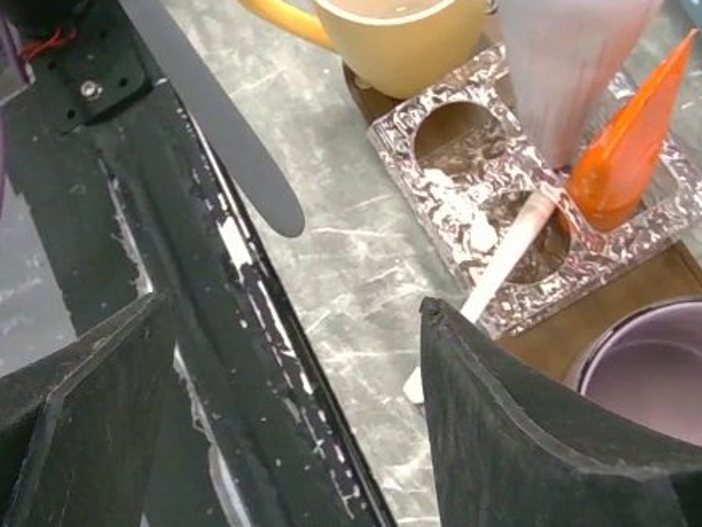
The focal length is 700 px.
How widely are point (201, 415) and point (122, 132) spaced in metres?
0.184

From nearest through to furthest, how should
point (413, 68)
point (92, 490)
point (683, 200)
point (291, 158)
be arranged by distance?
point (92, 490)
point (683, 200)
point (413, 68)
point (291, 158)

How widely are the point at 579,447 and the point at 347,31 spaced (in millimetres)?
242

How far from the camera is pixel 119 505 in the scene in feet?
0.361

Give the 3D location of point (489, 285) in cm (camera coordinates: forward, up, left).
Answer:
(25.2, -0.7, -4.9)

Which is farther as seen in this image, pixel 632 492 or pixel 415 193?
pixel 415 193

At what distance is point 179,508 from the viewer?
1.264 feet

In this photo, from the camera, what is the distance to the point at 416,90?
34.6 centimetres

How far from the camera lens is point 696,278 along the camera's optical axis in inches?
13.02

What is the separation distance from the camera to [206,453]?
1.270ft

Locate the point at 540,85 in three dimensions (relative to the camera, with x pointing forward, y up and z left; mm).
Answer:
(250, 64, -68)

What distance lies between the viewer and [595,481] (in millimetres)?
54

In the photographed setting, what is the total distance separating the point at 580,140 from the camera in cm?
27.2

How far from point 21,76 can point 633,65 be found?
1.256 ft

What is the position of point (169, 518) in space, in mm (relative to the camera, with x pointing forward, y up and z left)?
(386, -139, 100)

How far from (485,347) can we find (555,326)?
0.791 feet

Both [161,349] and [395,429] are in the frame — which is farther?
[395,429]

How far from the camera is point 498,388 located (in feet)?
0.311

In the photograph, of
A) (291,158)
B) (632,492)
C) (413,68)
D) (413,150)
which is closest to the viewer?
(632,492)

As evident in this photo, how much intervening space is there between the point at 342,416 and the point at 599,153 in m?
0.215

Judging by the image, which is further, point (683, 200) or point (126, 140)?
point (126, 140)

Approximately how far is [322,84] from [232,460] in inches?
8.76

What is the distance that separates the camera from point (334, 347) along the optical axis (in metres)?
0.387
